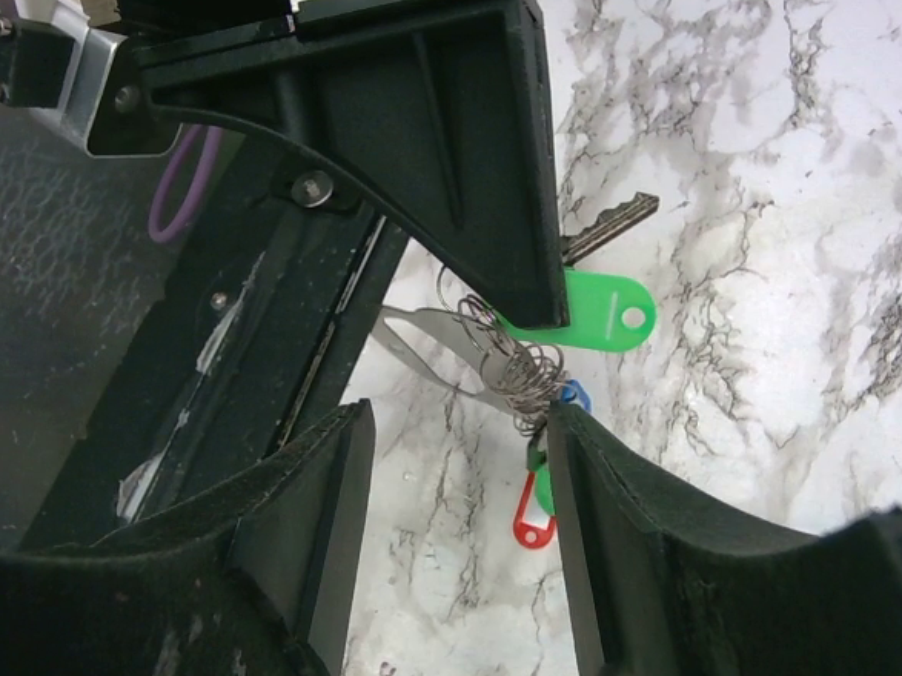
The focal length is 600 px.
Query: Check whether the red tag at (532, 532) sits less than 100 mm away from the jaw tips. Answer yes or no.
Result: no
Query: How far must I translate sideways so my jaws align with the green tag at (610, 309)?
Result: right: 41 mm
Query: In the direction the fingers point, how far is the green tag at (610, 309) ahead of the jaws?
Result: 31 mm
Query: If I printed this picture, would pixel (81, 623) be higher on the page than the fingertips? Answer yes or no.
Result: no
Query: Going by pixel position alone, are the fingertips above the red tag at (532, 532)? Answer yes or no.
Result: yes
